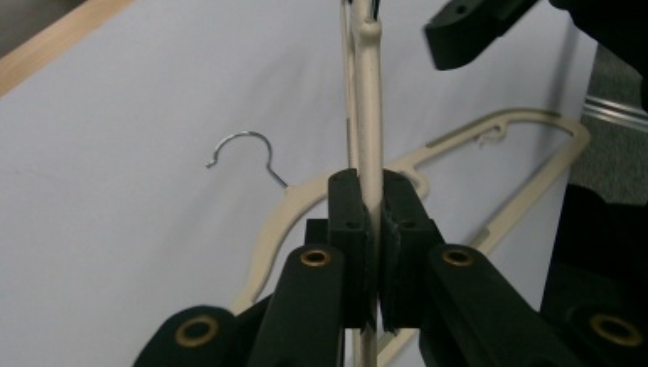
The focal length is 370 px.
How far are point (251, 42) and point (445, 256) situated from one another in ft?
1.18

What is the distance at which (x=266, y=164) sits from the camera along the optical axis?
11.55 inches

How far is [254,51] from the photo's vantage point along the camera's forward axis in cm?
37.0

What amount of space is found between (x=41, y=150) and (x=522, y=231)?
395 mm

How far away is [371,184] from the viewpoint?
0.300 ft

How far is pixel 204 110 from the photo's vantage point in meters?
0.33

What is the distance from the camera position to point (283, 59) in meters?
0.36

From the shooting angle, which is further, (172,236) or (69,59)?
(69,59)

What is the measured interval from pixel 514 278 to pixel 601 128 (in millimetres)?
1036

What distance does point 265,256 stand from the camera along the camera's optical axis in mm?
250

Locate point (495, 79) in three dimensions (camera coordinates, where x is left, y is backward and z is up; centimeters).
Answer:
(-15.4, -32.3, 9.3)

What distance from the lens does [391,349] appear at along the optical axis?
0.706 feet

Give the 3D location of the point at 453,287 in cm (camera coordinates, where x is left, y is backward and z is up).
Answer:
(-2.3, -6.5, -1.9)

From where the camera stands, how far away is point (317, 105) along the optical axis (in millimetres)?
325

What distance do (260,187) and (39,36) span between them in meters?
0.39

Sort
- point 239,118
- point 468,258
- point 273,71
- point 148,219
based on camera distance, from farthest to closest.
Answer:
point 273,71
point 239,118
point 148,219
point 468,258

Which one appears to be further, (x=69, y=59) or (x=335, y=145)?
(x=69, y=59)

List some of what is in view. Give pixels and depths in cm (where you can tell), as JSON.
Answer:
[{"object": "white bench", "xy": [123, 145], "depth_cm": 31.5}, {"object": "cream hanger", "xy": [367, 103]}]
